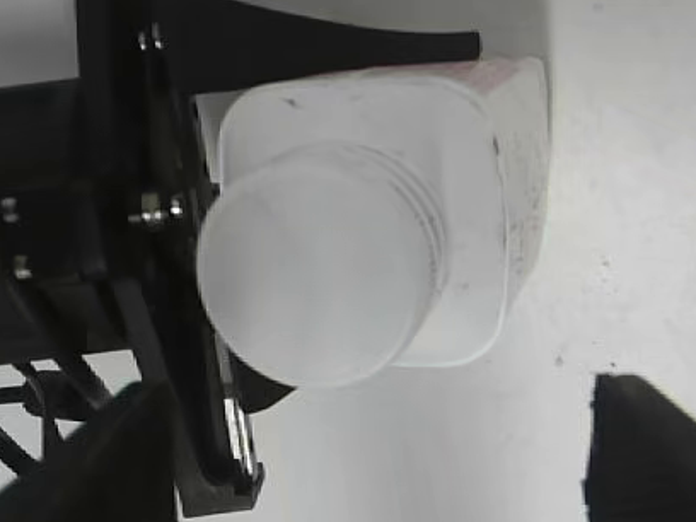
- To point the jaws dead-on at the cap, how much should they move horizontally and vertically in the gripper's frame?
- left 0.4in, up 0.6in
- Let me know the depth of the cap.
- 5.6in
- Is the bottle on the gripper's right or left side?
- right
- In the approach direction, what's the distance between the fingertips and the bottle?
- 2.0in
- Is moving up or moving down in the wrist cam view what aims the gripper at the bottle?
- up
